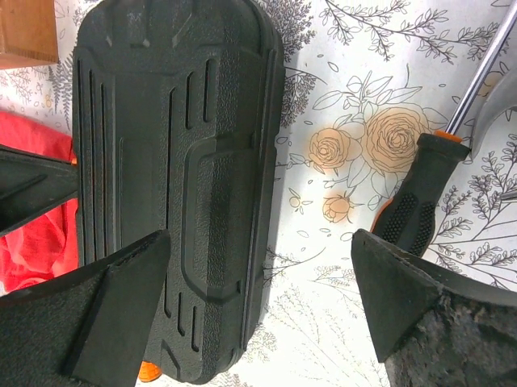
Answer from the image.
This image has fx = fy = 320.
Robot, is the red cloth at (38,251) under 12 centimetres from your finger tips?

No.

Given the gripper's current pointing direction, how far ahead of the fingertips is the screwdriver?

Around 1.4 centimetres.

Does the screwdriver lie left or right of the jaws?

Right.

